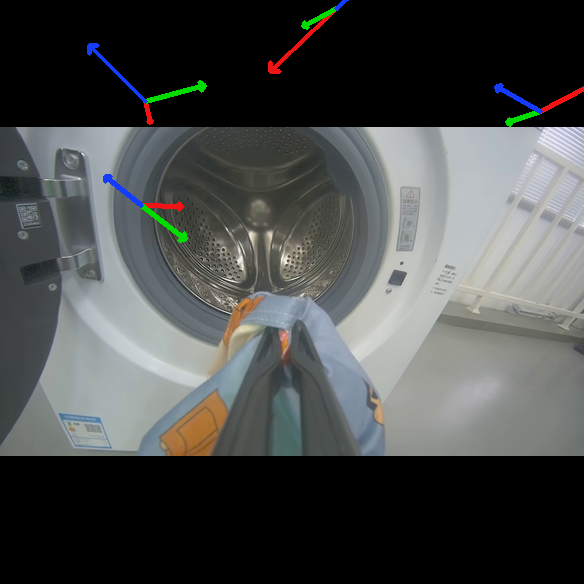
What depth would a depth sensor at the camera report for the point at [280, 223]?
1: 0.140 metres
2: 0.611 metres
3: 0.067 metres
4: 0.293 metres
2
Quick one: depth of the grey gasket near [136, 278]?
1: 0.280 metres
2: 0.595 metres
1
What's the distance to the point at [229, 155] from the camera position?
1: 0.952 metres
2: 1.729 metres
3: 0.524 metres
3
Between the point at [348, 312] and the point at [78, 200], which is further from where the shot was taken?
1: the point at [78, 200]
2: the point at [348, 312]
2
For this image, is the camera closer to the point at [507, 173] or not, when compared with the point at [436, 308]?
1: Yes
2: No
1
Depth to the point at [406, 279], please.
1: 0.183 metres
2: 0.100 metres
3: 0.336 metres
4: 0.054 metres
3
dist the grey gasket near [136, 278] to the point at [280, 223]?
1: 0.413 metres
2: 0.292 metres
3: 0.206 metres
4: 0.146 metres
1
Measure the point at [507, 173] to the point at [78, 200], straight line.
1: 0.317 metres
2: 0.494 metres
2
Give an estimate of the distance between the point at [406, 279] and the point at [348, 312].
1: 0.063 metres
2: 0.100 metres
2
